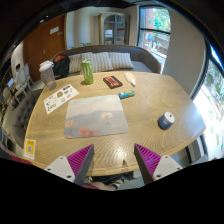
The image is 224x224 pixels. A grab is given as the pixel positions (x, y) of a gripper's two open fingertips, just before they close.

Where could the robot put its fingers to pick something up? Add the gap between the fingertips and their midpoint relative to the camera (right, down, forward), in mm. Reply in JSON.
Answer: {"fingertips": [[158, 115], [171, 128]], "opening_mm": 87, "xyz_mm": [238, 44, 337]}

